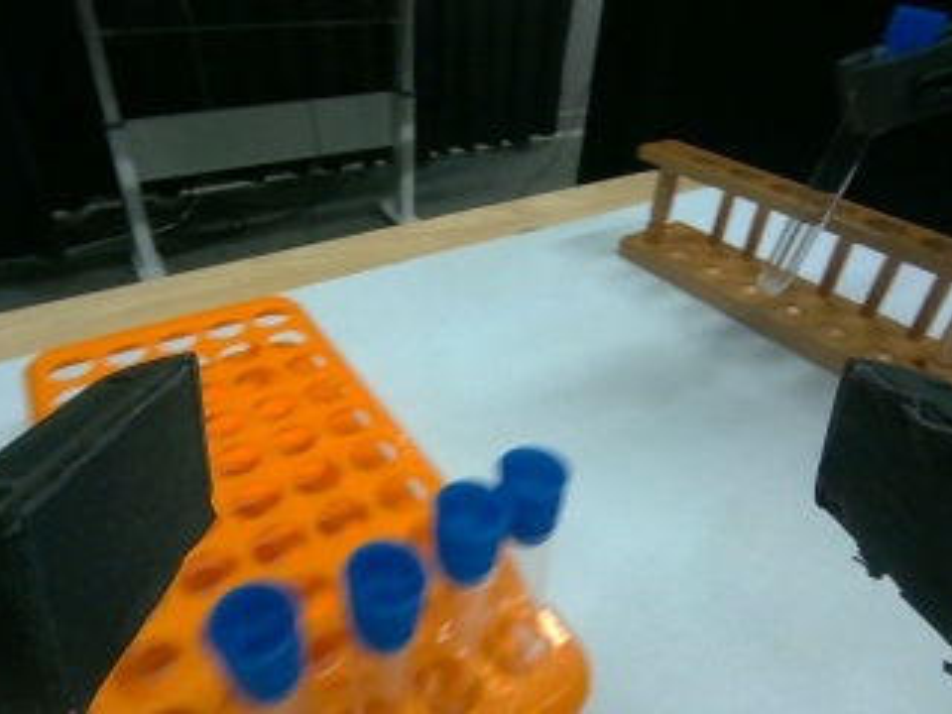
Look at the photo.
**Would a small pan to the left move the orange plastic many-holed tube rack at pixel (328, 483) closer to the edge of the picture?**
no

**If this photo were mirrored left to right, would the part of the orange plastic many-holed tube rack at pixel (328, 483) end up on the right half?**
yes

